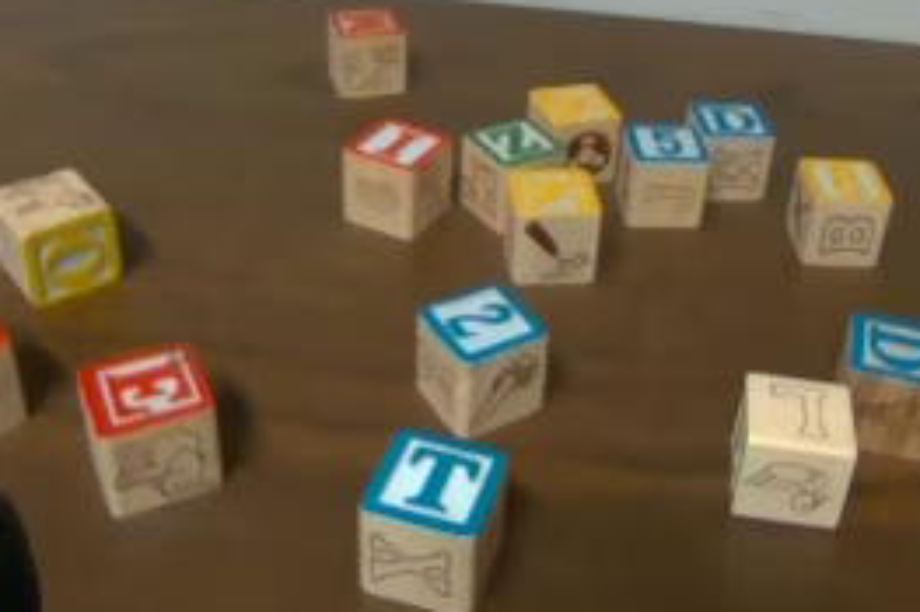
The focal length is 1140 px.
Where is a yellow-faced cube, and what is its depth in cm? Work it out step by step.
Position in the image: (54, 218)
Edges: (37, 180), (76, 296)
Size in the image = sqrt((76 - 37)**2 + (296 - 180)**2) = 122 px
Actual size ~ 4.0 cm
Depth = focal length * actual size / size in the image = 1140 * 4.0 / 122 = 37.4 cm
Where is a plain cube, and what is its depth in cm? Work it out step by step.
Position in the image: (792, 431)
Edges: (784, 522), (803, 384)
Size in the image = sqrt((803 - 784)**2 + (522 - 384)**2) = 139 px
Actual size ~ 3.9 cm
Depth = focal length * actual size / size in the image = 1140 * 3.9 / 139 = 32.0 cm
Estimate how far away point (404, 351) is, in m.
0.370
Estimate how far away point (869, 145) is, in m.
0.524
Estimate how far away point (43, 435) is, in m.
0.324
